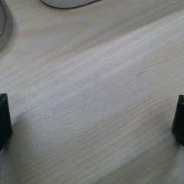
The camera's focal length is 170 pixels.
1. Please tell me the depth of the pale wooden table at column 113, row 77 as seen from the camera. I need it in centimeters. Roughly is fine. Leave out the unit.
11
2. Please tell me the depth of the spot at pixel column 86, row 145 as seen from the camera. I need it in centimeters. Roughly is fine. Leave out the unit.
9
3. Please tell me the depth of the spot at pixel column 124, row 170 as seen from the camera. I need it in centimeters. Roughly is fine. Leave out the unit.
9
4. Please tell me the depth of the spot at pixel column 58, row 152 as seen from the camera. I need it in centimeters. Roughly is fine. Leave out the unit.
9
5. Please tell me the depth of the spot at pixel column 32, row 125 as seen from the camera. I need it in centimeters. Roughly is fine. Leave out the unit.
9
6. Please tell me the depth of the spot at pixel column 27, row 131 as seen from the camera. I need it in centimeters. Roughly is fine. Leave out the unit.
9
